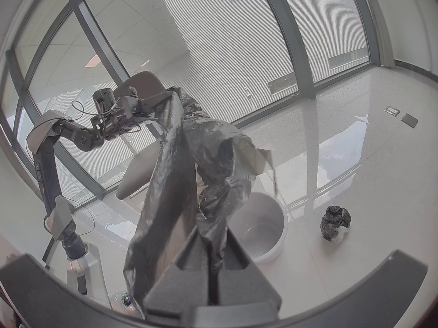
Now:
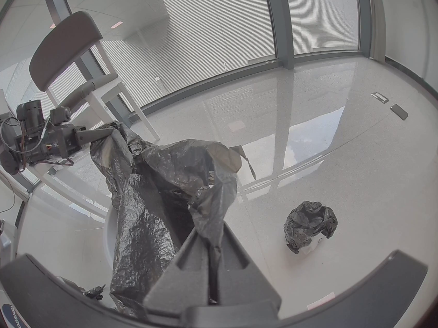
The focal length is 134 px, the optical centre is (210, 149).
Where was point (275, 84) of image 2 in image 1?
[301, 115]
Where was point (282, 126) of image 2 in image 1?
[312, 155]
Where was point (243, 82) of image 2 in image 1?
[274, 116]
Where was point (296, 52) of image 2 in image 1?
[314, 80]
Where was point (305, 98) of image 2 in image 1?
[328, 127]
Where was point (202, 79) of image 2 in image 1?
[239, 116]
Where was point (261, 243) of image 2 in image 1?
[305, 240]
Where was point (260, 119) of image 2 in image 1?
[294, 150]
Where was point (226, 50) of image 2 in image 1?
[256, 90]
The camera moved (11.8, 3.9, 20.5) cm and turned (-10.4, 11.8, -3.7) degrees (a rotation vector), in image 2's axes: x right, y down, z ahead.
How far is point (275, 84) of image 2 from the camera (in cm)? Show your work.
Match in image 1: (301, 115)
Lens distortion: too large to triangulate
Depth by eye ≈ 81.4 cm
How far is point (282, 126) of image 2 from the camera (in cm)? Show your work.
Match in image 1: (312, 155)
Lens distortion: too large to triangulate
Depth by eye ≈ 55.1 cm
